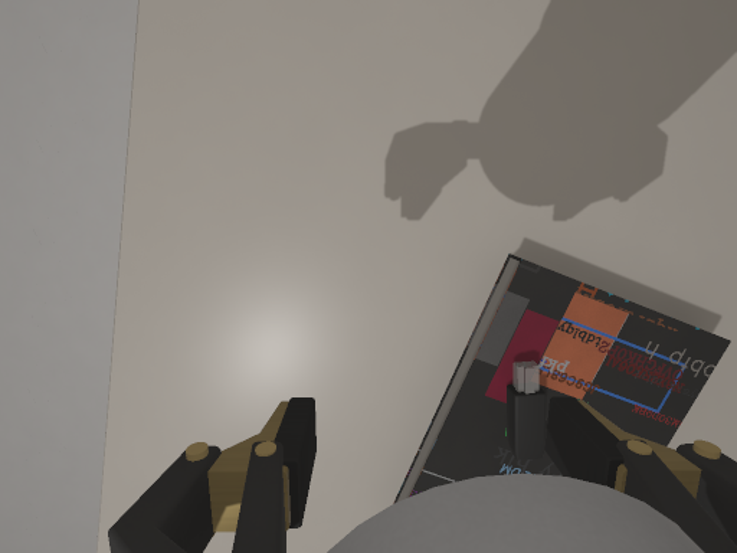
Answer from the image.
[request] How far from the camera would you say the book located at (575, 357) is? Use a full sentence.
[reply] The z-distance from the camera to the book located at (575, 357) is 218 mm.
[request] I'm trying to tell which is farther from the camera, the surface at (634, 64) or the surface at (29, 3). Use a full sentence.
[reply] As for the surface at (634, 64) and the surface at (29, 3), the farther away is the surface at (29, 3).
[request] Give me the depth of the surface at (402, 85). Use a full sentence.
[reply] Looking through the camera, the surface at (402, 85) is about 209 mm away.
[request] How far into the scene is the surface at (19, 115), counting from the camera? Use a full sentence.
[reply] Measured from the camera, the surface at (19, 115) is 801 mm away.
